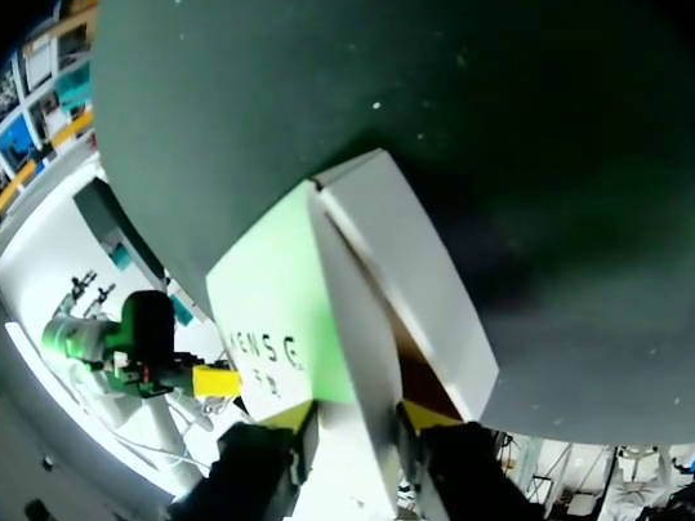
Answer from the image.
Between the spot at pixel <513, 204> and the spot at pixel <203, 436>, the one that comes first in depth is the spot at pixel <513, 204>.
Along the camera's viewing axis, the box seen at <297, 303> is 4 in out.
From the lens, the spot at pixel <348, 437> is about 4 in away.
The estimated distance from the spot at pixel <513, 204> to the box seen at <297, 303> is 3 in.
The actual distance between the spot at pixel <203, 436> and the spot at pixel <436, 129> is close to 142 in.
